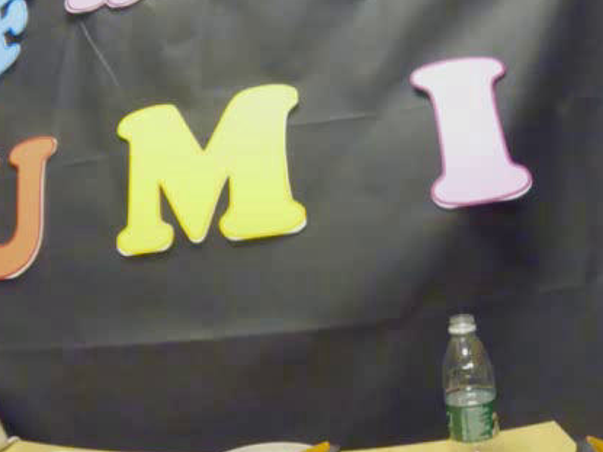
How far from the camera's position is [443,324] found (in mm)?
724

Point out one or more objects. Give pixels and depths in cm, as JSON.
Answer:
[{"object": "plastic bottle", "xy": [470, 398], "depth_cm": 46.9}]

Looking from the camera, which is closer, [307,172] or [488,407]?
[488,407]

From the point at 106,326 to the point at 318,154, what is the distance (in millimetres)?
520

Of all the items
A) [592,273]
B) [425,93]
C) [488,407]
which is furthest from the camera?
[425,93]

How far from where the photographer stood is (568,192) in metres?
0.71

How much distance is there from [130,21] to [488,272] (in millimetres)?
924

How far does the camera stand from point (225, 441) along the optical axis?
0.76 meters

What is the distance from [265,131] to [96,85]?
401mm

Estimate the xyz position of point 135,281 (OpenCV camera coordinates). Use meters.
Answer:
(-0.307, 0.103, 0.812)

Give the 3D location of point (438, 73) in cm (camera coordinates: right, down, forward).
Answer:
(22.6, -31.5, 77.5)

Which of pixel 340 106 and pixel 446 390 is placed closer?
pixel 446 390

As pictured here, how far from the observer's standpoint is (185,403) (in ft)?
2.55

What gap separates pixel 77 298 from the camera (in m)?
0.82

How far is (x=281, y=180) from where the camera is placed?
0.81 meters

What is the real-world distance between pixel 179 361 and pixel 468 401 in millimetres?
518

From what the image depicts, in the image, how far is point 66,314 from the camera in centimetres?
81.2

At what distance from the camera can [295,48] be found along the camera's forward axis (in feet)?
2.73
